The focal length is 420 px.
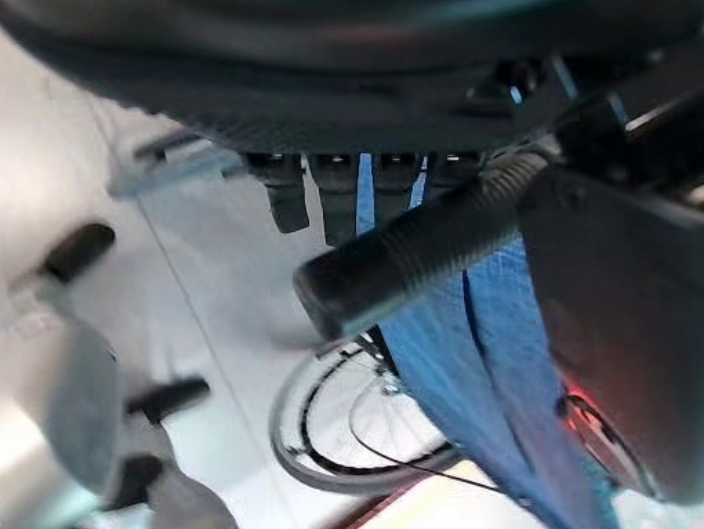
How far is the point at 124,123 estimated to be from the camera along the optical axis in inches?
29.03

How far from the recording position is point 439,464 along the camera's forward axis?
0.582 m

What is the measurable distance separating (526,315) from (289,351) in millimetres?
786

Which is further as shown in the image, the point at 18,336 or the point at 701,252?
the point at 18,336

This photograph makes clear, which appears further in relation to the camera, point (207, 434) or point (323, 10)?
point (207, 434)

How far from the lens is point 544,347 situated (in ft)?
0.819

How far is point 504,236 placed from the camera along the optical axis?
116mm

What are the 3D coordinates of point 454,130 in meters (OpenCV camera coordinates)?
(0.017, -0.022, 0.068)

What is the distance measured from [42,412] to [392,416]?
99.6 centimetres

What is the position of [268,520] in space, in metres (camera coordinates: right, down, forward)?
(-0.207, 0.635, 1.012)

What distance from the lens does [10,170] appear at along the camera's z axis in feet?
2.234

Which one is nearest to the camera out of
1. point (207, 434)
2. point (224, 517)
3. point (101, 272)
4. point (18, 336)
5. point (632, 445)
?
point (632, 445)

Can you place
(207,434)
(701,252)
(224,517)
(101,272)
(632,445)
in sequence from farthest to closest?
(207,434) → (101,272) → (224,517) → (632,445) → (701,252)

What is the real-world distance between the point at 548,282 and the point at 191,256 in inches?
33.19

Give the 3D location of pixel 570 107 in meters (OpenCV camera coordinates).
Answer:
(0.029, -0.020, 0.054)

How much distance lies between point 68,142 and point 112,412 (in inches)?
22.53

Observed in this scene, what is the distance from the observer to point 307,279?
10.7cm

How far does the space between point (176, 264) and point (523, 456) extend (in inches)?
27.55

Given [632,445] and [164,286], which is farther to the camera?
[164,286]

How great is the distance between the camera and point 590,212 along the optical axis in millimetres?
53

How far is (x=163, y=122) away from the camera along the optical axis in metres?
0.768

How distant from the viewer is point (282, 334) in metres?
0.958

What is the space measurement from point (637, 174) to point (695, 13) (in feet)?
0.058
